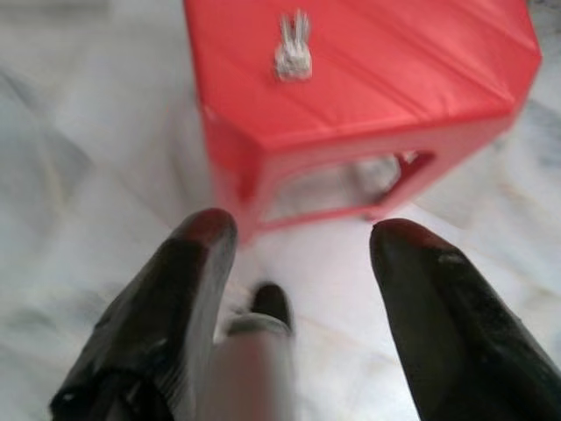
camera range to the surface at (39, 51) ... 83.1 cm.
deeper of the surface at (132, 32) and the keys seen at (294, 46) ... The surface at (132, 32).
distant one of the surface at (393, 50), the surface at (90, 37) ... The surface at (90, 37).
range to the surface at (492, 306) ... 6.1 cm.
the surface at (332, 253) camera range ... 65.9 cm.
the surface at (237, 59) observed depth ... 24.3 cm.
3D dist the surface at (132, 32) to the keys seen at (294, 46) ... 76.4 cm.
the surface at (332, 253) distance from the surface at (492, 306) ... 60.5 cm.
